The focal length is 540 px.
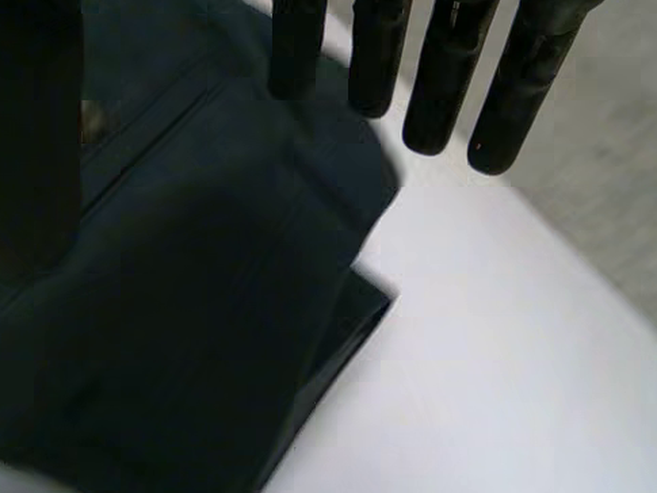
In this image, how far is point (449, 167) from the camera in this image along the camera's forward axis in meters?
0.62

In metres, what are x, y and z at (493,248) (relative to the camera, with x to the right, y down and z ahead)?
(0.164, 0.002, 0.545)

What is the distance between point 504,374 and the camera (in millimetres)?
399

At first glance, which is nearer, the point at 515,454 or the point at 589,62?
the point at 515,454

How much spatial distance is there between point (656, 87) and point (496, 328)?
376 mm

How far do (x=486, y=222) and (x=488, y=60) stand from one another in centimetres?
23.5

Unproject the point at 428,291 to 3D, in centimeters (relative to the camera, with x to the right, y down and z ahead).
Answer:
(7.3, 3.3, 40.0)

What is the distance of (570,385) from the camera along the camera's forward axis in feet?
1.50

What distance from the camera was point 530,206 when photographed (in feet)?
2.31

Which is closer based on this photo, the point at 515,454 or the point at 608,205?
the point at 515,454

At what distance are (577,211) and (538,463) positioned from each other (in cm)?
41.1

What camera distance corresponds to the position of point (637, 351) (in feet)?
1.98

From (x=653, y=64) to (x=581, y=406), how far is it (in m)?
0.40

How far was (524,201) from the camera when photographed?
70.4 centimetres

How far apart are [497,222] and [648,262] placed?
0.21 metres

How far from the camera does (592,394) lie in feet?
1.54

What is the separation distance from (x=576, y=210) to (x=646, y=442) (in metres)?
0.30

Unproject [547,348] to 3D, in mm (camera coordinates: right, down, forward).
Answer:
(188, 88, 473)

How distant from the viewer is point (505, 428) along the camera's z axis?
0.36 meters

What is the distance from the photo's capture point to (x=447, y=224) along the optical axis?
51.3 centimetres
